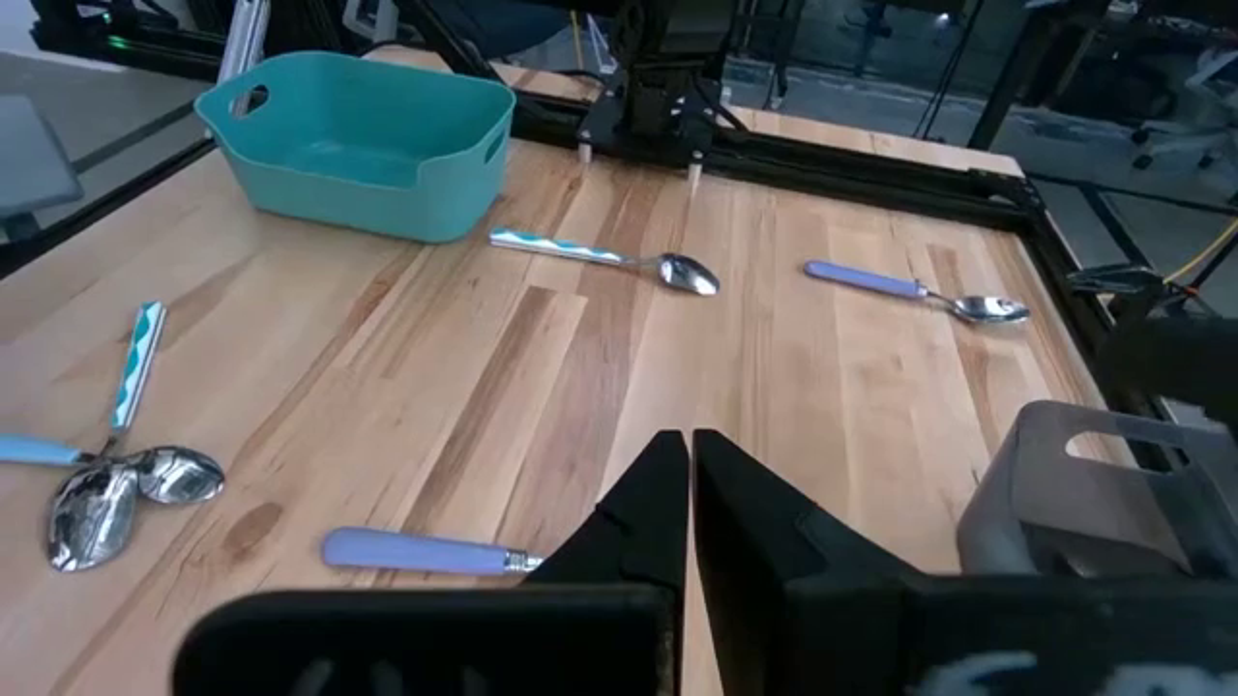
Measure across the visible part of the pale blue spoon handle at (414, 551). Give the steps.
Real size ≈ 8.5 cm
Opposite edges: (323, 545), (505, 557)
Size in the image = sqrt((505 - 323)^2 + (557 - 545)^2) = 182 px
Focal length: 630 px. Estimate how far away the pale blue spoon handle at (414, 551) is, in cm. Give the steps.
Depth = focal length * real size / size in the image = 630 * 8.5 / 182 = 29.4 cm
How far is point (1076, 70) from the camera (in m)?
3.138
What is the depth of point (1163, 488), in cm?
31.6
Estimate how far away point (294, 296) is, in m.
0.419
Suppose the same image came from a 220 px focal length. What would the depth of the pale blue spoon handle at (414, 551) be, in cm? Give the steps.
Depth = focal length * real size / size in the image = 220 * 8.5 / 182 = 10.3 cm
